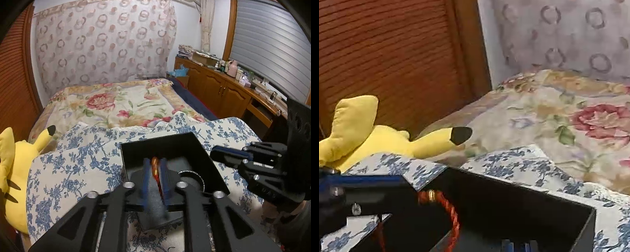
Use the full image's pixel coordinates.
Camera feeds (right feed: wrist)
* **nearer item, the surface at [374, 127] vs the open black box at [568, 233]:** open black box at [568, 233]
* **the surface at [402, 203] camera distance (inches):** 6.3
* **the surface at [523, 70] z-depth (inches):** 89.1
